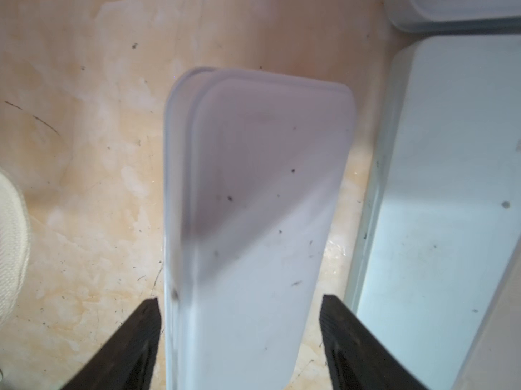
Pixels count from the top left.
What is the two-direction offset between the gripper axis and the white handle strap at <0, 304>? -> 14.8 cm to the left, 4.2 cm down.
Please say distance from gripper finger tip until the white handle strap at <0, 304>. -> About 15.8 cm.
